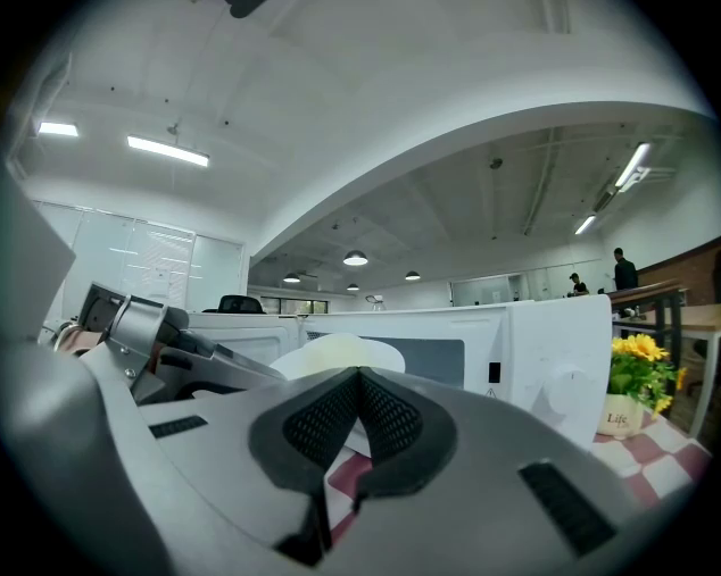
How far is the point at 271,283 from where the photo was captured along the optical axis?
4.784m

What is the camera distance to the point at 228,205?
251.4 centimetres

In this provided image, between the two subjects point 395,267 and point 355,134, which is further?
point 395,267

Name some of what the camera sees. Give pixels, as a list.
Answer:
- microwave (531, 350)
- plate (337, 352)

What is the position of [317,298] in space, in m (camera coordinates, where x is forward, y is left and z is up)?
(5.763, 1.461, -0.352)

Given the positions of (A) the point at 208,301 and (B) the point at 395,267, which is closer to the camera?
(A) the point at 208,301

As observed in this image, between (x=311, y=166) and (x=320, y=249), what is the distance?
2780 millimetres

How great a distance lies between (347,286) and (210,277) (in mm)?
4061

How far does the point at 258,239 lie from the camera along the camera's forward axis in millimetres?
2838

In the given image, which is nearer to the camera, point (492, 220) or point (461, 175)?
point (461, 175)

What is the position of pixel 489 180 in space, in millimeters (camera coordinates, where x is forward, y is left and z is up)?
(2184, -2173, 1820)

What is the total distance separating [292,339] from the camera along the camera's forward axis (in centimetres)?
31.0

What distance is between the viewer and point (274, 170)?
92.11 inches

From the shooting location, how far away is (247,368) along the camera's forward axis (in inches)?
4.19

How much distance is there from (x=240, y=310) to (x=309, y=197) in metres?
1.446

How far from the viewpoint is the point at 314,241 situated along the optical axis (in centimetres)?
411.4

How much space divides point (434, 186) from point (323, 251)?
3217 mm

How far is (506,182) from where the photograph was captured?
2.113 meters
